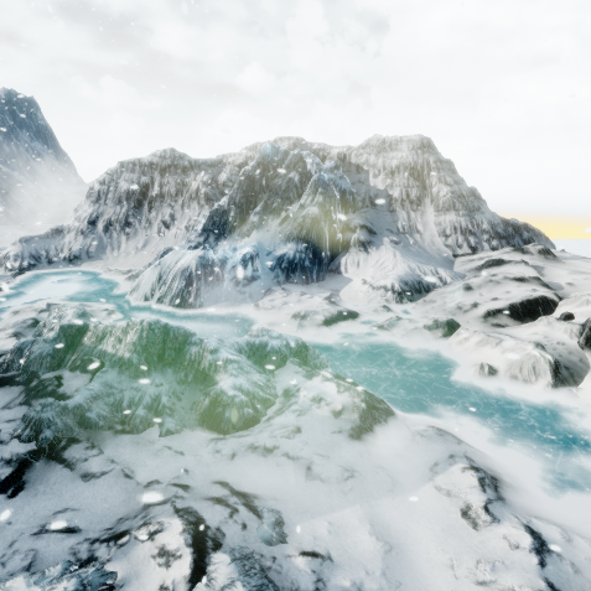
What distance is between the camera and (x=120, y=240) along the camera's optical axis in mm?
17694

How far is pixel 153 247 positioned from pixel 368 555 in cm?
1589

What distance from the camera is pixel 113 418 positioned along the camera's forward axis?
5394mm

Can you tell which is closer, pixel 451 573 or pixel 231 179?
pixel 451 573

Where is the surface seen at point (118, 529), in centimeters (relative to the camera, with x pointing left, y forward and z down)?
(163, 383, 212)

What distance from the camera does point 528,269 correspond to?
11.5 metres

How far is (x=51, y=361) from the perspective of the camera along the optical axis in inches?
245

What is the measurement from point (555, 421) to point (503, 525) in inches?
123

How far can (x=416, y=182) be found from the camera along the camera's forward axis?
1662 centimetres

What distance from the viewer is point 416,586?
3.66m

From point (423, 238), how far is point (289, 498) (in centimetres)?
1280

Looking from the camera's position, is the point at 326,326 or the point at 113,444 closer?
the point at 113,444

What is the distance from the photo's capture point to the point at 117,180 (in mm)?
19003

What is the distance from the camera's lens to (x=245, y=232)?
1497cm

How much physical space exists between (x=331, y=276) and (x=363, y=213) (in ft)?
13.1

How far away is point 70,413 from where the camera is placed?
512cm

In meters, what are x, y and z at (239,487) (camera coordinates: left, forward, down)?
(0.62, 4.62, 2.10)

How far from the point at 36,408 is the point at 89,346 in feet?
5.00

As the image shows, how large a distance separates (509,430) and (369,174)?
13954mm

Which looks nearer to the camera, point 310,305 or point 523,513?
point 523,513

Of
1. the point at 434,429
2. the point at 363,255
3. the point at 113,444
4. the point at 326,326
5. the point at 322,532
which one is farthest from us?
the point at 363,255

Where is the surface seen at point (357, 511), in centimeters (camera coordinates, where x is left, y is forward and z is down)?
(-64, 437, 220)

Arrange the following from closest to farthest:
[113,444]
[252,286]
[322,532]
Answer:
[322,532] < [113,444] < [252,286]
